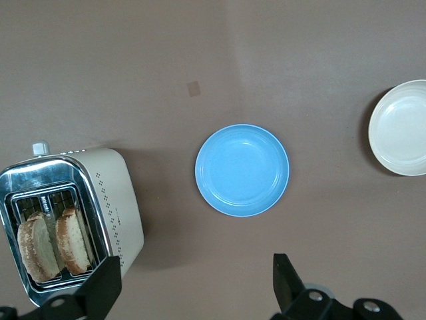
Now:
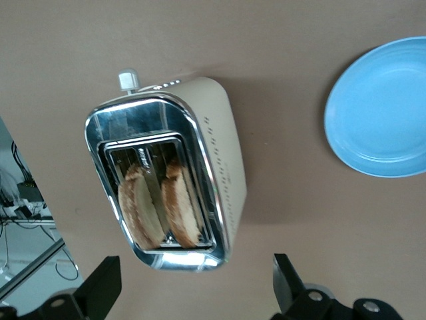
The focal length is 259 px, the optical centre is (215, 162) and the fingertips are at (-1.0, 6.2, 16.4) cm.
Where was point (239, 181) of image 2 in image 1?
[133, 227]
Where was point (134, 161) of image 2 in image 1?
[38, 209]
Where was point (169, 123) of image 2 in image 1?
[66, 176]
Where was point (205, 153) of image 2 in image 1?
[94, 198]
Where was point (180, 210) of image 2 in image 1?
[69, 239]
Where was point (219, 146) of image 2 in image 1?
[110, 194]
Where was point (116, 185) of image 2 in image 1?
[17, 226]
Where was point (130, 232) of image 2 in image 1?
[24, 263]
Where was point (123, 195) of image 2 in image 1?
[22, 231]
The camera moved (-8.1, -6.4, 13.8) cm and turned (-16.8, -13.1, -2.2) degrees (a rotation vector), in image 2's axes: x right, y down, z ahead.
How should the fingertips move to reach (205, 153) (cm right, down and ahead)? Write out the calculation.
Same point in image 1: (94, 198)
Lens distortion: small
Corrected for the turn = (94, 198) rotated by (16.8, 13.1, 2.2) degrees = (160, 118)
Disparity in x = 160 − 205 = -45 px
Pixels from centre = 160 − 215 = -55 px
Depth = (focal length × move right − pixels from centre × move ahead) / disparity = (259 × (-8.1) − (-55) × 13.8) / (-45) = (-2097.9 − (-759)) / (-45) = -1338.9 / (-45) = 29.8 cm
Right of the camera = (x − centre x) × depth / focal length = (205 − 215) × 29.8 / 259 = -1.2 cm
Down from the camera = (y − centre y) × depth / focal length = (153 − 162) × 29.8 / 259 = -1.0 cm
Offset = (right, down, depth) − fingertips = (-1.2, -1.0, 29.8) − (-1.0, 6.2, 16.4) = (-0.2, -7.2, 13.4) cm
Between the fingers? no
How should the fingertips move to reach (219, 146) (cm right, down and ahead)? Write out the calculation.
Same point in image 1: (110, 194)
Lens distortion: small
Corrected for the turn = (110, 194) rotated by (16.8, 13.1, 2.2) degrees = (174, 115)
Disparity in x = 174 − 219 = -45 px
Pixels from centre = 174 − 215 = -41 px
Depth = (focal length × move right − pixels from centre × move ahead) / disparity = (259 × (-8.1) − (-41) × 13.8) / (-45) = (-2097.9 − (-565.8)) / (-45) = -1532.1 / (-45) = 34.0 cm
Right of the camera = (x − centre x) × depth / focal length = (219 − 215) × 34.0 / 259 = 0.5 cm
Down from the camera = (y − centre y) × depth / focal length = (146 − 162) × 34.0 / 259 = -2.1 cm
Offset = (right, down, depth) − fingertips = (0.5, -2.1, 34.0) − (-1.0, 6.2, 16.4) = (1.5, -8.3, 17.6) cm
Between the fingers? no
